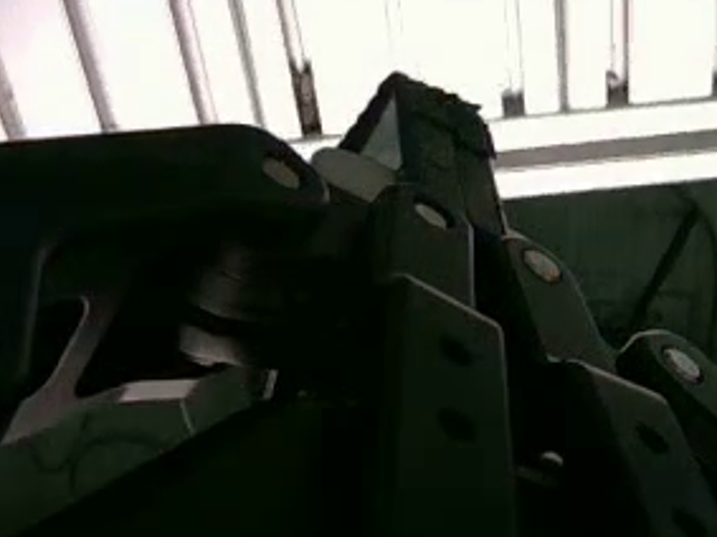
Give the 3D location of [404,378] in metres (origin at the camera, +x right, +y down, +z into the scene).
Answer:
(0.004, 0.009, 0.086)

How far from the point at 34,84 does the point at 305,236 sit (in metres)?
0.316

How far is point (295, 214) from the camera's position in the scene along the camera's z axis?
0.352 ft

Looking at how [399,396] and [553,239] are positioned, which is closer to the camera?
[399,396]

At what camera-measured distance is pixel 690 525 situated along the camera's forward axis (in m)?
0.087

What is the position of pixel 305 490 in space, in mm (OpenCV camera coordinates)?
(-4, 18, 81)

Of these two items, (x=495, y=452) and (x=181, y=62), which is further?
(x=181, y=62)

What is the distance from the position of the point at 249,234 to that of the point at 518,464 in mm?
36

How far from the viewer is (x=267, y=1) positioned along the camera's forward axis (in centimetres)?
36.9

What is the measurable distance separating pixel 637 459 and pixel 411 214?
0.041 metres

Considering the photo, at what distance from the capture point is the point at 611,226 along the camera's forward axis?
1.393 meters

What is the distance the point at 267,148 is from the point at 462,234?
26mm

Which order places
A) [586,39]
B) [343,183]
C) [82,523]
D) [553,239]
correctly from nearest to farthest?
1. [82,523]
2. [343,183]
3. [586,39]
4. [553,239]

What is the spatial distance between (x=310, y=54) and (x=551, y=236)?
106.6 cm

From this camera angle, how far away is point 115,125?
1.332 ft

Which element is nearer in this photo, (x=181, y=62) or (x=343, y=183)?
(x=343, y=183)

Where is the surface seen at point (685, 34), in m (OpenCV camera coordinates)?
(0.122, -0.087, 0.368)

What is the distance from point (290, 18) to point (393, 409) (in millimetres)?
315

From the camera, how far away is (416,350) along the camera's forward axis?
91 mm

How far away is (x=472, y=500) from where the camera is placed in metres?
0.077

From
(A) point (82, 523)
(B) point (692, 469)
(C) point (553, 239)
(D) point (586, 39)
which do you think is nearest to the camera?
(A) point (82, 523)

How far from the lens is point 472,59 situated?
37.9 cm

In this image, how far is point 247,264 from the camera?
0.355ft
